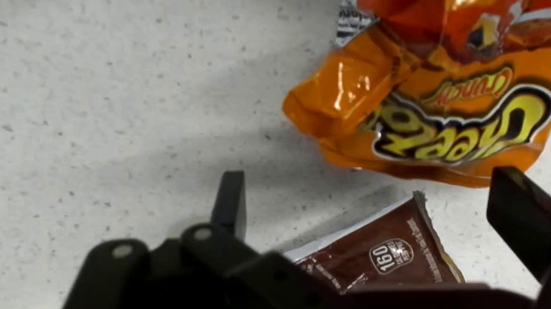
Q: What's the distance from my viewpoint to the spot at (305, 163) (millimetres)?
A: 202 millimetres
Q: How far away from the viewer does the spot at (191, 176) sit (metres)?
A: 0.202 metres
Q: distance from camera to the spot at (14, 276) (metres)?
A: 0.228 metres
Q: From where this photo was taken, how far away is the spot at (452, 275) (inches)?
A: 8.9 inches
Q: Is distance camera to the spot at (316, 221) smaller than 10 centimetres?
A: no
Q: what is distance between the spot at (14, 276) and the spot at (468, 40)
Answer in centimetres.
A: 22.8 centimetres
